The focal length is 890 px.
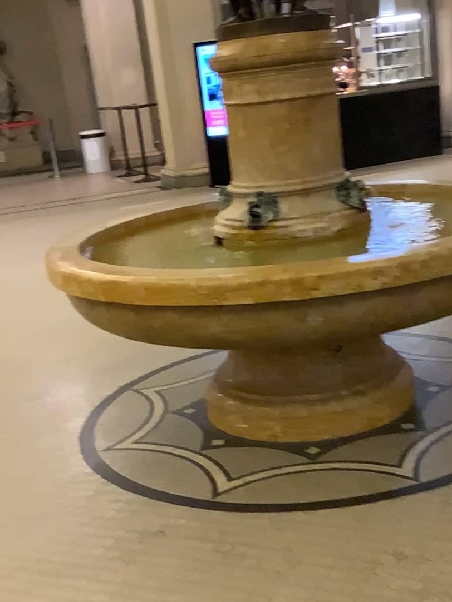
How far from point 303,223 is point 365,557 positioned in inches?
52.0

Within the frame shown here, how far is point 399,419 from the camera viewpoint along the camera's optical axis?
3362 millimetres

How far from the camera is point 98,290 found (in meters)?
2.95

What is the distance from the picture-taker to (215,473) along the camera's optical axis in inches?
125

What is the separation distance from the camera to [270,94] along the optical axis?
3.27 m

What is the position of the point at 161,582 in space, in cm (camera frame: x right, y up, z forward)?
(-19, -81, 254)

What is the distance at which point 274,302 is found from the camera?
8.79 feet

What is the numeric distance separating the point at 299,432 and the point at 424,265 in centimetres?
88

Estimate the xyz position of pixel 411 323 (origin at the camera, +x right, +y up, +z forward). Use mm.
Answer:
(602, -74, 2843)

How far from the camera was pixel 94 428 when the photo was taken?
3742 mm

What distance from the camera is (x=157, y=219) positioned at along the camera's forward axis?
426 cm

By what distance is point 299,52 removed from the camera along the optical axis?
325 cm

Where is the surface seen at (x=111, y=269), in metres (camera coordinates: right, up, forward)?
(-0.41, 0.11, 3.17)

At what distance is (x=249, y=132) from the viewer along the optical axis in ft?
11.0
